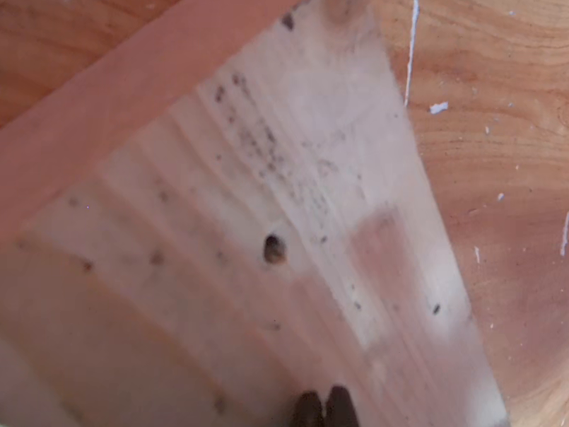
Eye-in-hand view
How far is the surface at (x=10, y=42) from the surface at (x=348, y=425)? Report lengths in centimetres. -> 8.5 centimetres
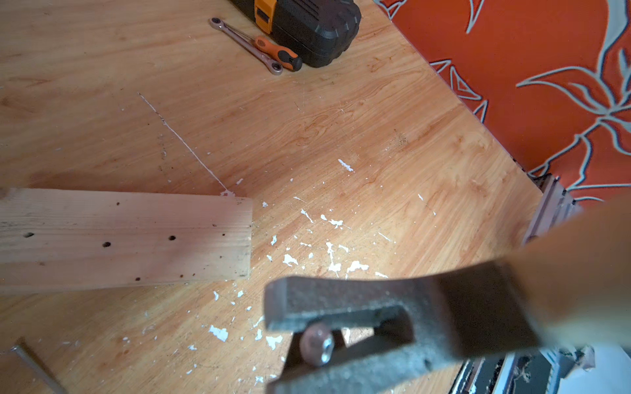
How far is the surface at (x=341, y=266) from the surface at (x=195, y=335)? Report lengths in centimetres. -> 17.3 centimetres
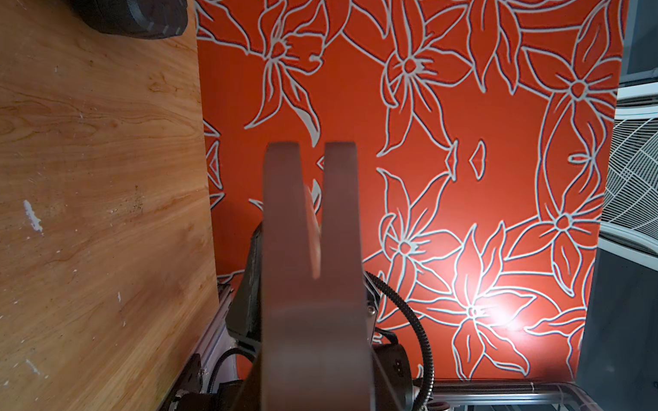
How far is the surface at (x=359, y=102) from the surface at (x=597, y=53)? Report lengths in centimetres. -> 52.7 centimetres
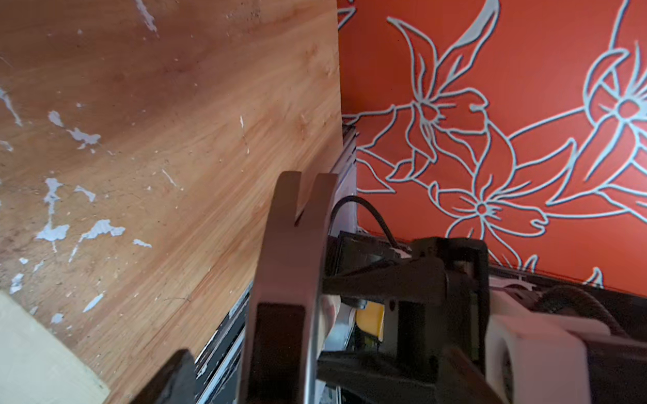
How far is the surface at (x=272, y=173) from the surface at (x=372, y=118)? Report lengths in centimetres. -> 36.0 centimetres
